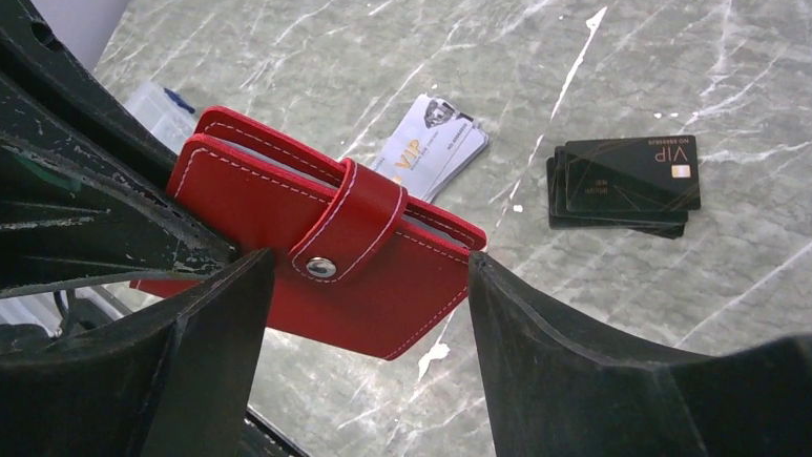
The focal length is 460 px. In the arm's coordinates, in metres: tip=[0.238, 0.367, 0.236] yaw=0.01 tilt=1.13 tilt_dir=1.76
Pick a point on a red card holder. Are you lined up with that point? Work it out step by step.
Red card holder: pixel (371, 247)
Going straight down, the gripper lands at: (366, 259)
Error right in the image ≈ 0.005 m
Error up in the image ≈ 0.003 m
Image right, in the arm's axes = (cos(yaw), sin(yaw)) = (cos(0.01), sin(0.01)) = (1.000, 0.010)
Image up, in the arm's axes = (-sin(yaw), cos(yaw)) = (-0.010, 1.000)
Move = error right × image right + error up × image up = 0.005 × (1.000, 0.010) + 0.003 × (-0.010, 1.000) = (0.005, 0.003) m
Target = tip + move = (0.238, 0.367) + (0.005, 0.003) = (0.243, 0.370) m
Length of the move = √(0.005² + 0.003²) = 0.006 m
Lined up (within 0.02 m)? 0.006 < 0.02, so yes
